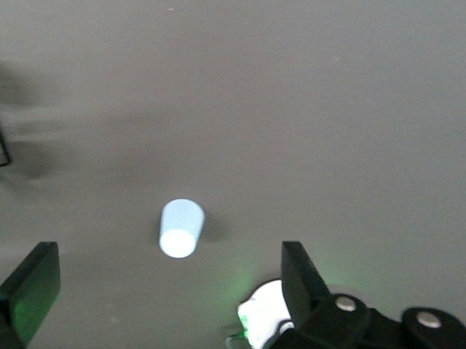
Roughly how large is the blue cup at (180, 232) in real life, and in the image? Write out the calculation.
Physical span ≈ 10.6 cm
Edge pixels: (176, 257), (186, 199)
Span in the image = √((186 − 176)² + (257 − 199)²) = 59 px
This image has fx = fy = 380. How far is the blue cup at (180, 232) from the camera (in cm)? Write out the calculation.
Depth = focal length × physical span / span in the image = 380 × 10.6 / 59 = 68.3 cm
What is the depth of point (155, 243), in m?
0.738
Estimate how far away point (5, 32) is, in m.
0.617
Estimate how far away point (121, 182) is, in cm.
69.6
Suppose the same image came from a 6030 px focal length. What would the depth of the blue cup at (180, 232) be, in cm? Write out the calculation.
Depth = focal length × physical span / span in the image = 6030 × 10.6 / 59 = 1083.4 cm
